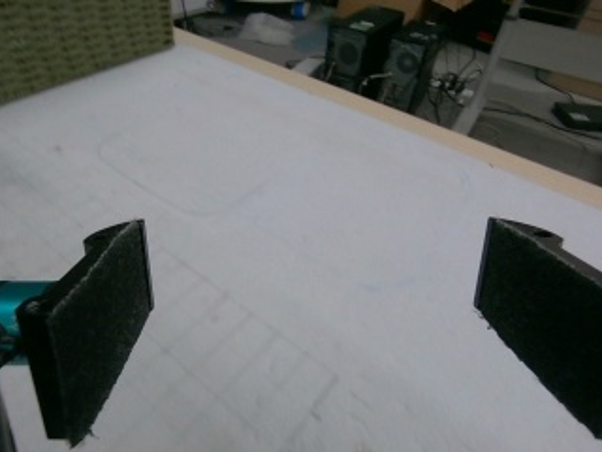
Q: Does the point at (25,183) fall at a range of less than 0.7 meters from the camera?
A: Yes
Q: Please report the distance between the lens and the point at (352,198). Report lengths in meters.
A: Roughly 0.323 meters
